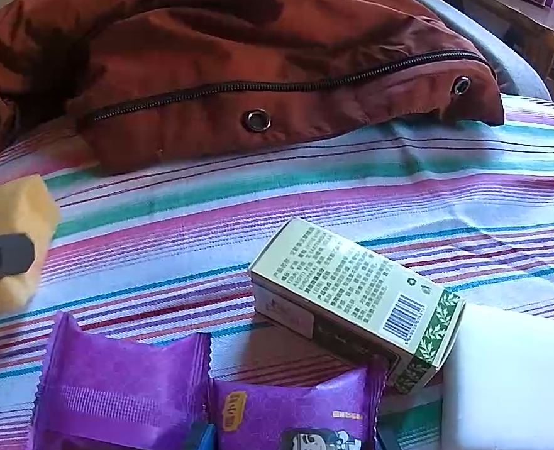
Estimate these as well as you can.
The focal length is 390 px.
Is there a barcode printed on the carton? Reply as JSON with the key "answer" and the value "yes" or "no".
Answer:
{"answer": "yes"}
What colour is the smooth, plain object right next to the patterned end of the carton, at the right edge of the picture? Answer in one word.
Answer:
White
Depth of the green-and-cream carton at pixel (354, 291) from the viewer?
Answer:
About 12.2 centimetres.
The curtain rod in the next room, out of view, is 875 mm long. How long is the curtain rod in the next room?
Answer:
875 mm long
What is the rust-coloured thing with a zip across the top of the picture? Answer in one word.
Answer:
Jacket
